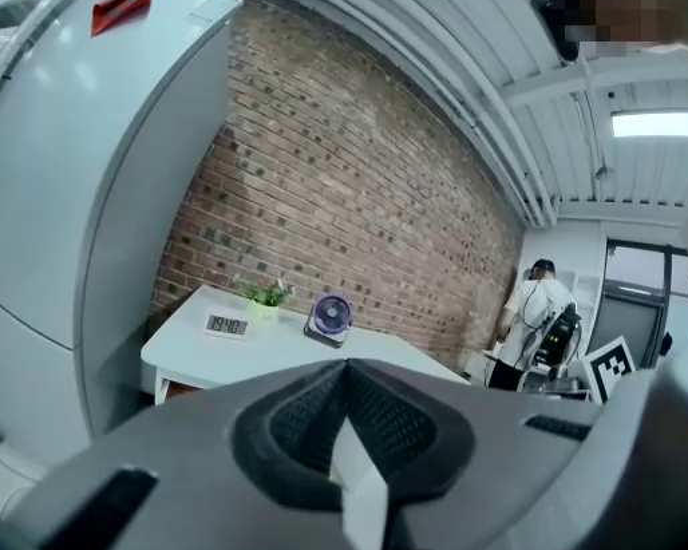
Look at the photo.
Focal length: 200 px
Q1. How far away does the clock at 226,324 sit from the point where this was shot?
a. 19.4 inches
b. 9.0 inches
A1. a.

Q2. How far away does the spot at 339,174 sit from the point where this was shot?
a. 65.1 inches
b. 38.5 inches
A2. b.

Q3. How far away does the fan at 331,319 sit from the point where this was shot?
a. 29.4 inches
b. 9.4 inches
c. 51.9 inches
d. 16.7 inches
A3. a.

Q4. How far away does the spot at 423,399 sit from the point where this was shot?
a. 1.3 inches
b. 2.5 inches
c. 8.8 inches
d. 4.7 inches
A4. b.

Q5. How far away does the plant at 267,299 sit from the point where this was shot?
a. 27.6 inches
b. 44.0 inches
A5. a.

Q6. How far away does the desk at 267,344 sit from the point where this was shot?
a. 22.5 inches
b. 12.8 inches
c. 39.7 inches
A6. a.

